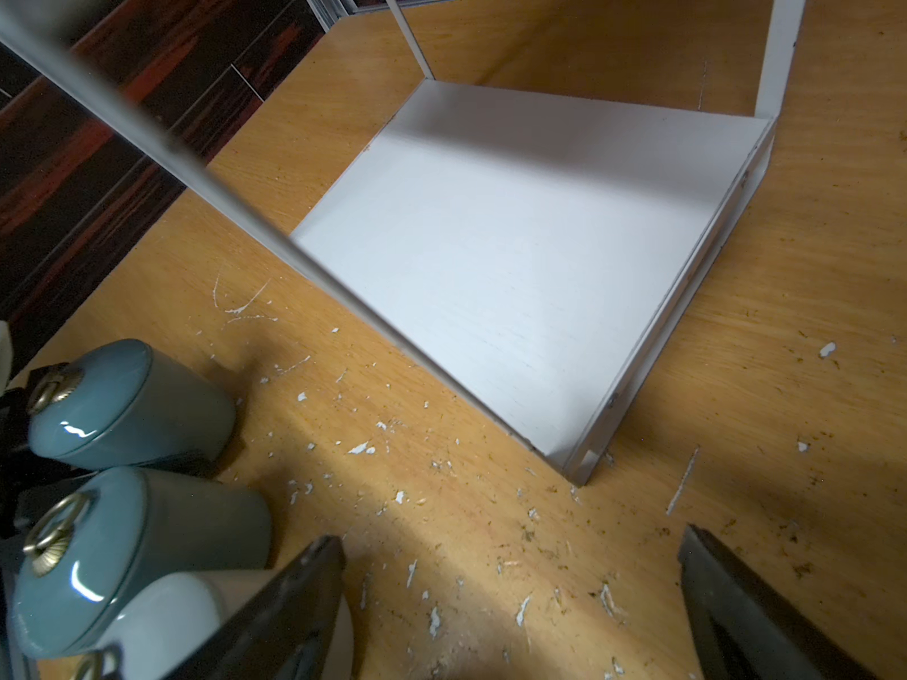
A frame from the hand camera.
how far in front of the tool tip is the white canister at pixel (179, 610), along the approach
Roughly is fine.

2 cm.

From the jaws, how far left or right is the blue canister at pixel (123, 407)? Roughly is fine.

22 cm left.

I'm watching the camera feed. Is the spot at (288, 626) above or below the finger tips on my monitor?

Below.

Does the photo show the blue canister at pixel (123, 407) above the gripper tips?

Yes.

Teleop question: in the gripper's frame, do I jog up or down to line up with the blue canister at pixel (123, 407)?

Down.

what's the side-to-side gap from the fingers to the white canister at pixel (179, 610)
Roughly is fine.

12 cm left.

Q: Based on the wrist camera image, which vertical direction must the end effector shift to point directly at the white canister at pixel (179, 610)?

Down.

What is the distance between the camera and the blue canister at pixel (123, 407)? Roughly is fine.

22 cm.

